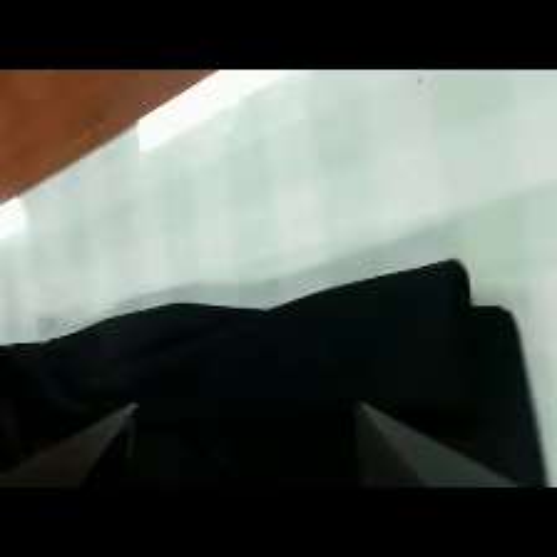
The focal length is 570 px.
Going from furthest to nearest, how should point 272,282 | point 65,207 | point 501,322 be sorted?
point 65,207, point 272,282, point 501,322

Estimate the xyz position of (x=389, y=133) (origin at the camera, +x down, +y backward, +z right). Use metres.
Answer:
(-0.100, -0.322, 0.083)

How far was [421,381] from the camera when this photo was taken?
0.963 feet

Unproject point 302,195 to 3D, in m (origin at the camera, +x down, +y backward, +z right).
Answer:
(-0.074, -0.366, 0.039)

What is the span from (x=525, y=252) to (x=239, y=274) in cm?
19.1

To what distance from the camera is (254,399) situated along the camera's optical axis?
0.35m

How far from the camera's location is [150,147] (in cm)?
46.7

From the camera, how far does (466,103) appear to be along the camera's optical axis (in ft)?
0.96

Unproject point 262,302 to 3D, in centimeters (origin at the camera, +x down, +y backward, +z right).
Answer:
(-0.5, -39.5, 1.4)

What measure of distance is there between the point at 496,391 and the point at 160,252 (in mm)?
281

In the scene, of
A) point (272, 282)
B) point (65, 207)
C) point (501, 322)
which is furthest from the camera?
point (65, 207)

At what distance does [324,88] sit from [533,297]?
0.17 metres

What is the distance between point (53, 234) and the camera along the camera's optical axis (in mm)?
580

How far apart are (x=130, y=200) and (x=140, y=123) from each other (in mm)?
64

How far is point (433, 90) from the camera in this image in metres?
0.30

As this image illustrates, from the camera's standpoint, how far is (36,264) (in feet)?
2.00

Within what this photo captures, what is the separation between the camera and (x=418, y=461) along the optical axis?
0.484ft

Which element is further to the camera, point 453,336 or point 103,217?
point 103,217

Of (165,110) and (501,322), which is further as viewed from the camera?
(165,110)

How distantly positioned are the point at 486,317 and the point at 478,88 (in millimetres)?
115

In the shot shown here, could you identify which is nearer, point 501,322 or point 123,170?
point 501,322

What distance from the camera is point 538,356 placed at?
277 mm

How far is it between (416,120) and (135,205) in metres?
0.26
